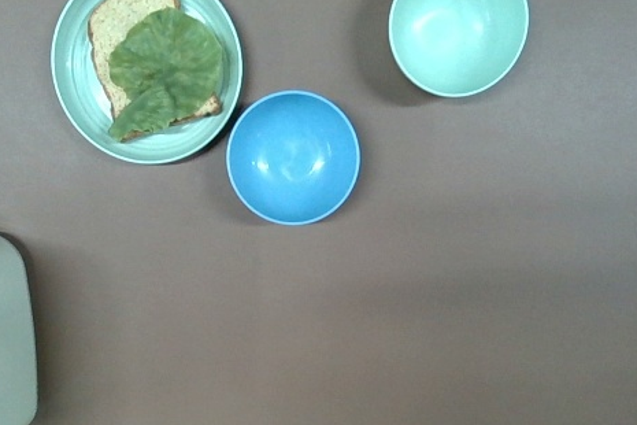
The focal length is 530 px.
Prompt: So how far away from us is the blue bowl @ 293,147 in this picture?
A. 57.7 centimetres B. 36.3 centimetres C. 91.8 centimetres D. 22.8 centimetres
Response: A.

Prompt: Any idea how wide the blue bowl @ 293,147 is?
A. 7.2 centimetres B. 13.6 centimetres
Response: B.

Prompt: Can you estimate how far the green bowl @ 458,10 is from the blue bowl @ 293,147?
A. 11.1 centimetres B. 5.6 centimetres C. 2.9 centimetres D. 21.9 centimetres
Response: D.

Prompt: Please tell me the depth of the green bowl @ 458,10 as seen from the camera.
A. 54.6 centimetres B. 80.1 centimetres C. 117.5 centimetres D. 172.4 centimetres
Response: A.

